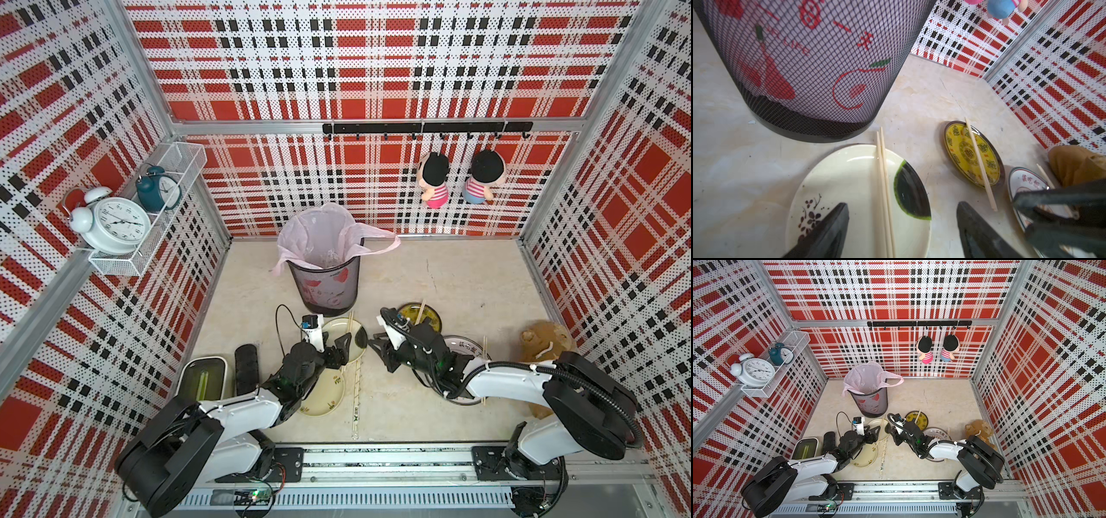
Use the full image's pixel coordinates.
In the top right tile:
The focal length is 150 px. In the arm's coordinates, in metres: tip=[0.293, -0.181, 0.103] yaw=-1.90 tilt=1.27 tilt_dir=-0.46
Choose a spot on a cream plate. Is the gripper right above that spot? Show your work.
Cream plate: pixel (838, 173)
Going straight down, the gripper lands at: (867, 236)
Offset right in the image ≈ -0.046 m
Offset up in the image ≈ 0.054 m
Image right, in the arm's axes = (cos(yaw), sin(yaw)) = (cos(-1.90), sin(-1.90)) = (-0.323, -0.946)
Image up, in the arm's axes = (-sin(yaw), cos(yaw)) = (0.946, -0.323)
Move = offset right · image right + offset up · image up = -0.046 · (-0.323, -0.946) + 0.054 · (0.946, -0.323) = (0.066, 0.026) m
Goal = tip + move = (0.293, -0.181) + (0.066, 0.026) = (0.359, -0.155) m
Length of the move = √(0.066² + 0.026²) = 0.071 m
Lined up (within 0.02 m)? 0.071 ≥ 0.02, so no
